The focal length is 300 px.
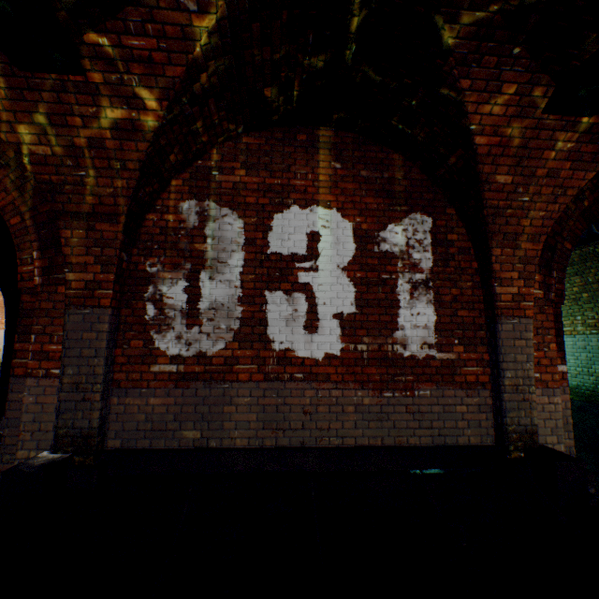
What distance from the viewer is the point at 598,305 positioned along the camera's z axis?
7.12 meters

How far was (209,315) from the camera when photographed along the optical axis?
3604mm

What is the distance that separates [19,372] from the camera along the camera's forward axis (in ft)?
11.2

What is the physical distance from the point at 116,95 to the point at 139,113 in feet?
0.73

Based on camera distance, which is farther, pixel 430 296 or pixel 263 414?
pixel 430 296

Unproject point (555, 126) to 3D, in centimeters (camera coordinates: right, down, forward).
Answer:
(272, -183, 318)

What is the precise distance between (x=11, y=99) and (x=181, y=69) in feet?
5.43

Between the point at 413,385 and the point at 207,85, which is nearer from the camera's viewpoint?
the point at 207,85

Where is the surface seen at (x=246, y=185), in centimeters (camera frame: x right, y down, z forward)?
(-68, -146, 385)

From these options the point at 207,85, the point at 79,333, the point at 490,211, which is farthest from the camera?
the point at 490,211

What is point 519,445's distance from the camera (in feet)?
11.6

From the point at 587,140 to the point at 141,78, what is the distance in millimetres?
4648

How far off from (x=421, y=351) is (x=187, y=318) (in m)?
2.91

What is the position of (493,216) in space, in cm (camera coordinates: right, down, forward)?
(234, -100, 361)

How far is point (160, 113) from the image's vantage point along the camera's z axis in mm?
2949

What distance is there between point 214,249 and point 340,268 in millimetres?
1587

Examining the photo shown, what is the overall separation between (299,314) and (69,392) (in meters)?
2.63

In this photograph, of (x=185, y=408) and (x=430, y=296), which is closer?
(x=185, y=408)

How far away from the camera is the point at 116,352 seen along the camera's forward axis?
3.46m

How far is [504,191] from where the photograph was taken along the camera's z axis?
11.5 feet

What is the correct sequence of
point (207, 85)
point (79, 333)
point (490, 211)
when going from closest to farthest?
point (207, 85) < point (79, 333) < point (490, 211)

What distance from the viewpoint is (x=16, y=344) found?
3.44m

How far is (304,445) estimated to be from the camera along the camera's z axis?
3.51m
